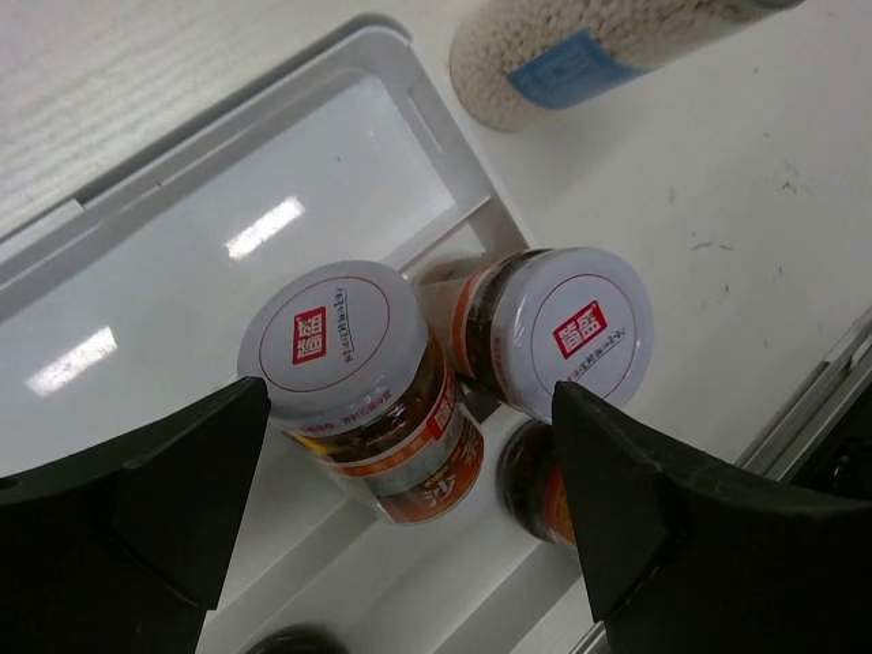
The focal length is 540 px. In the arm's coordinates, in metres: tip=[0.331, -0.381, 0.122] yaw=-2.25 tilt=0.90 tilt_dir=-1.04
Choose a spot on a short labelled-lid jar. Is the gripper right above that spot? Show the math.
Short labelled-lid jar: at (364, 391)
Going straight down, the gripper lands at: (399, 389)
Gap right in the picture ≈ -0.011 m
Gap up in the picture ≈ 0.000 m
Picture right, in the arm's axes = (cos(yaw), sin(yaw)) = (cos(-2.25), sin(-2.25)) = (-0.628, -0.778)
Picture up, in the arm's axes = (-sin(yaw), cos(yaw)) = (0.778, -0.628)
Move = gap right · picture right + gap up · picture up = -0.011 · (-0.628, -0.778) + 0.000 · (0.778, -0.628) = (0.007, 0.009) m
Target = tip + move = (0.331, -0.381) + (0.007, 0.009) = (0.338, -0.372) m
Length of the move = √(0.007² + 0.009²) = 0.011 m
Lined up (within 0.02 m)? 0.011 < 0.02, so yes
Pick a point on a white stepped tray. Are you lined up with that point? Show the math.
White stepped tray: at (134, 286)
Going straight down, the gripper lands at: (399, 389)
Gap right in the picture ≈ -0.076 m
Gap up in the picture ≈ 0.030 m
Picture right, in the arm's axes = (cos(yaw), sin(yaw)) = (cos(-2.25), sin(-2.25)) = (-0.628, -0.778)
Picture up, in the arm's axes = (-sin(yaw), cos(yaw)) = (0.778, -0.628)
Move = gap right · picture right + gap up · picture up = -0.076 · (-0.628, -0.778) + 0.030 · (0.778, -0.628) = (0.071, 0.040) m
Target = tip + move = (0.331, -0.381) + (0.071, 0.040) = (0.402, -0.341) m
Length of the move = √(0.071² + 0.040²) = 0.081 m
Lined up (within 0.02 m)? 0.081 ≥ 0.02, so no
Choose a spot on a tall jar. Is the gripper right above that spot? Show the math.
Tall jar: at (527, 57)
Going straight down, the gripper lands at: (399, 389)
Gap right in the picture ≈ 0.068 m
Gap up in the picture ≈ 0.120 m
Picture right, in the arm's axes = (cos(yaw), sin(yaw)) = (cos(-2.25), sin(-2.25)) = (-0.628, -0.778)
Picture up, in the arm's axes = (-sin(yaw), cos(yaw)) = (0.778, -0.628)
Move = gap right · picture right + gap up · picture up = 0.068 · (-0.628, -0.778) + 0.120 · (0.778, -0.628) = (0.051, -0.128) m
Target = tip + move = (0.331, -0.381) + (0.051, -0.128) = (0.382, -0.509) m
Length of the move = √(0.051² + (-0.128)²) = 0.138 m
Lined up (within 0.02 m)? 0.138 ≥ 0.02, so no
